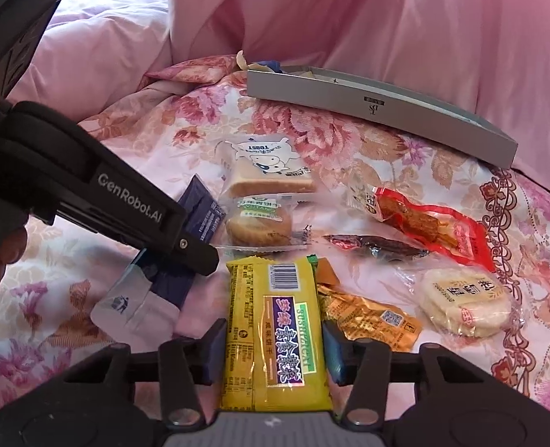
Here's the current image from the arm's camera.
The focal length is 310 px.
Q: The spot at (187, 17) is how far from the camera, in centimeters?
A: 39.8 cm, roughly.
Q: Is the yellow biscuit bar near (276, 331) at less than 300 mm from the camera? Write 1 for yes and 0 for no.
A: 1
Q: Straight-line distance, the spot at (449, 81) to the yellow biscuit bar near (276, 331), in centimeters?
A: Estimated: 54.1 cm.
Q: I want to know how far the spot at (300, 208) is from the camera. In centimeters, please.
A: The depth is 27.6 cm.
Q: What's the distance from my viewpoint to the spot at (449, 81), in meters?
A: Depth: 0.440 m.
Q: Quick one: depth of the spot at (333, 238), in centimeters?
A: 24.0 cm or so.
